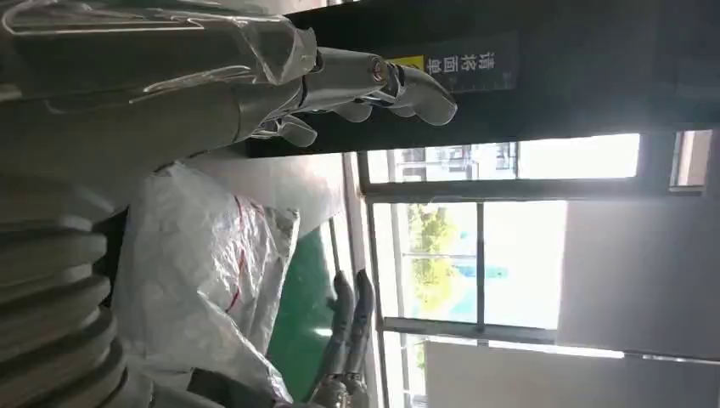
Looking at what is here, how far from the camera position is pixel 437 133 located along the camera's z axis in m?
0.37

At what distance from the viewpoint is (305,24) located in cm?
38.3

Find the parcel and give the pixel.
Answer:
(203,263)
